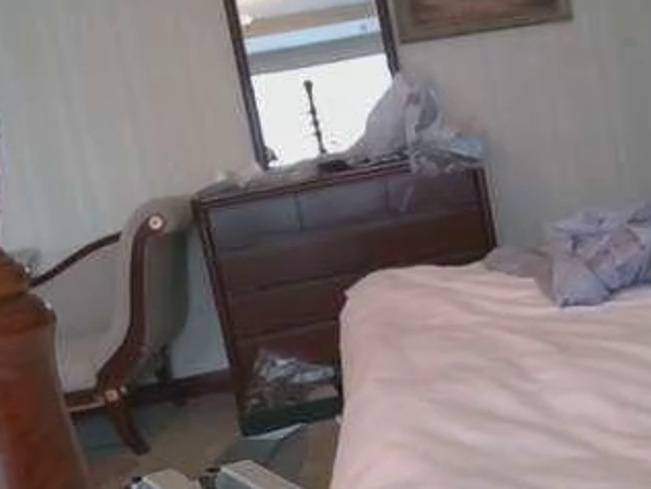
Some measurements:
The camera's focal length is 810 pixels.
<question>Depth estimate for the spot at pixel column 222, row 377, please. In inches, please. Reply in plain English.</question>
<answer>From the viewpoint of this photo, the spot at pixel column 222, row 377 is 148.4 inches away.</answer>
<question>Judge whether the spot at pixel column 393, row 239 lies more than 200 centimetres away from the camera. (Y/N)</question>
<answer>Y</answer>
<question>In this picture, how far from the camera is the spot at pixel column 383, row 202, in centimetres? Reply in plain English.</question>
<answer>Relative to the camera, the spot at pixel column 383, row 202 sits at a depth of 321.6 centimetres.</answer>
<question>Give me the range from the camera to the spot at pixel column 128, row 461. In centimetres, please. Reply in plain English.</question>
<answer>The spot at pixel column 128, row 461 lies at roughly 298.4 centimetres from the camera.</answer>
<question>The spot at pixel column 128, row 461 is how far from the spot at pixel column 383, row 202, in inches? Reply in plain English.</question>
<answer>A straight line from the spot at pixel column 383, row 202 to the spot at pixel column 128, row 461 would be 52.4 inches long.</answer>
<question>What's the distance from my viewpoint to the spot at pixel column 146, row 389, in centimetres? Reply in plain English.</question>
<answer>The spot at pixel column 146, row 389 has a depth from the camera of 374.7 centimetres.</answer>
